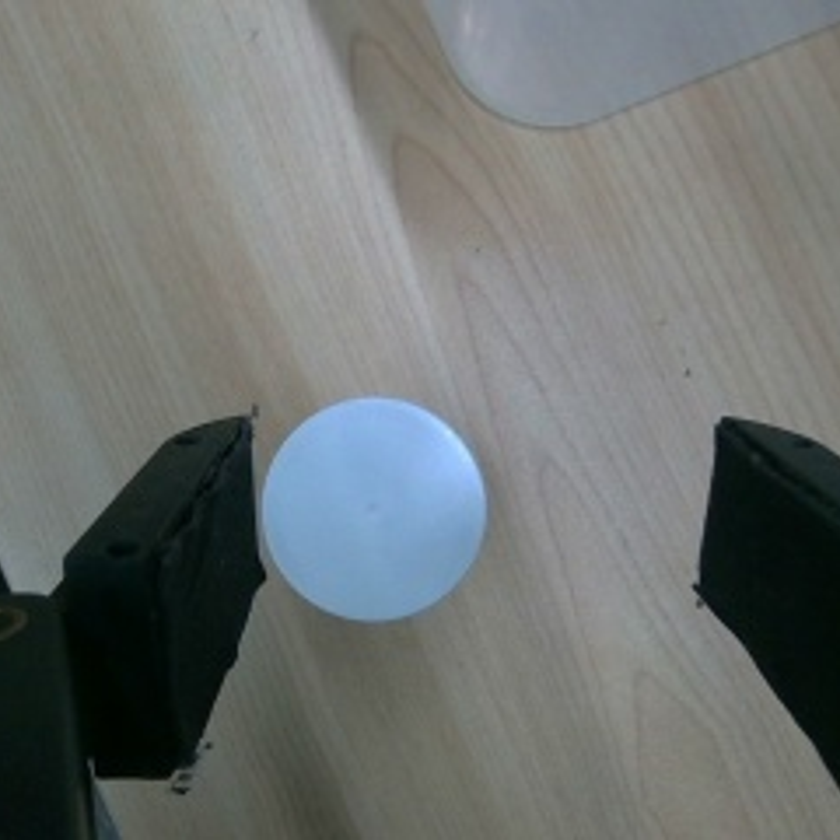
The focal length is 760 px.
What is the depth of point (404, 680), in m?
0.188
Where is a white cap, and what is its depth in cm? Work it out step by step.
Pixel: (372, 495)
Edges: (374, 400), (374, 621)
Size in the image = 621 - 400 = 221 px
Actual size ≈ 3.9 cm
Depth = focal length · actual size / size in the image = 760 · 3.9 / 221 = 13.4 cm
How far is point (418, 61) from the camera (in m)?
0.191
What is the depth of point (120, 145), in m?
0.188
